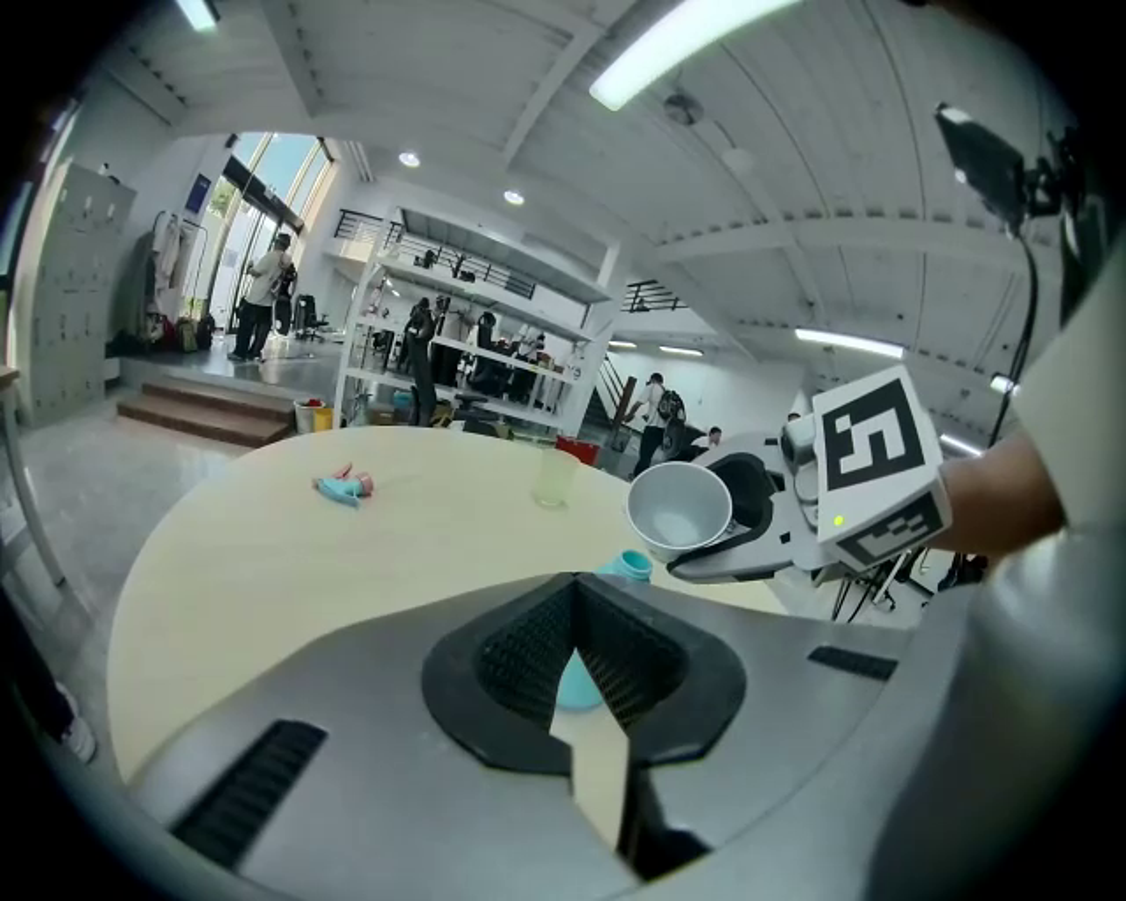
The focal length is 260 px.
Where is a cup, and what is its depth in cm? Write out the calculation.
Pixel: (681, 507)
Opposite edges: (632, 525), (727, 487)
Size in the image = √((727 - 632)² + (525 - 487)²) = 102 px
Real size ≈ 8.0 cm
Distance = focal length · real size / size in the image = 260 · 8.0 / 102 = 20.4 cm
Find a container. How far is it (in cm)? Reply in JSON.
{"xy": [630, 564], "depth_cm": 17.6}
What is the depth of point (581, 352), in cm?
239.9
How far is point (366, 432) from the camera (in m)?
0.53
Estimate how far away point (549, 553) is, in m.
0.37
